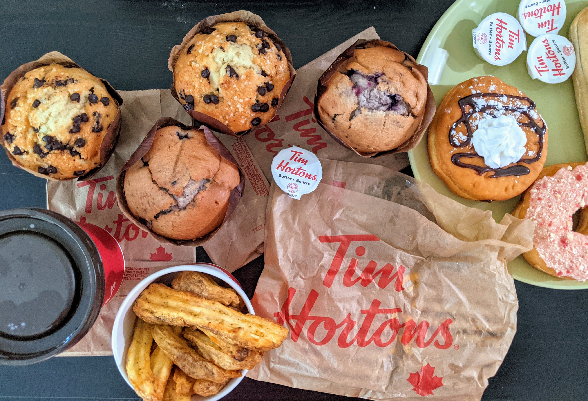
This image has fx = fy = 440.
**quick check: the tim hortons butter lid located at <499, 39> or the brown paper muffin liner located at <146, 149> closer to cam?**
the brown paper muffin liner

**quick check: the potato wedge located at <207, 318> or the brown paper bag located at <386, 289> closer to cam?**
the potato wedge

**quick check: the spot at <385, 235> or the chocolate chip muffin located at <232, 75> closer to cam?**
the chocolate chip muffin located at <232, 75>

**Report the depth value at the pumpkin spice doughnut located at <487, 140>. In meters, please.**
0.300 meters

